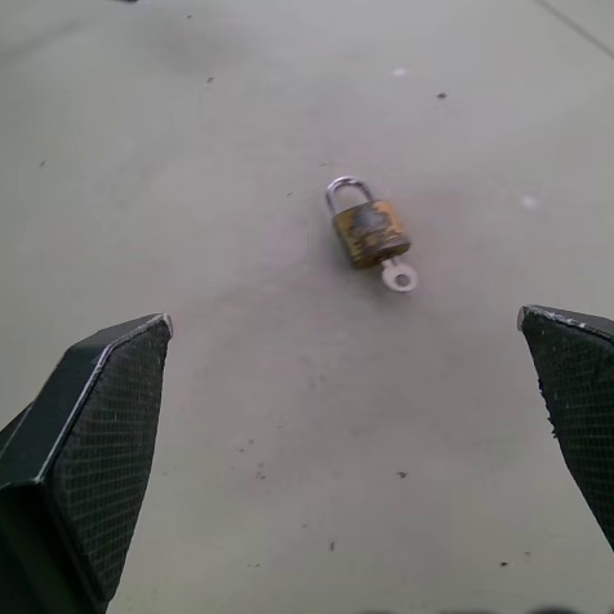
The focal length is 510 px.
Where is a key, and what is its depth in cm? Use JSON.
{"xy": [397, 274], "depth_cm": 19.7}
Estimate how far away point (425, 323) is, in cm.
18.9
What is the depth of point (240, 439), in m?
0.167
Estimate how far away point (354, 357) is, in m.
0.185
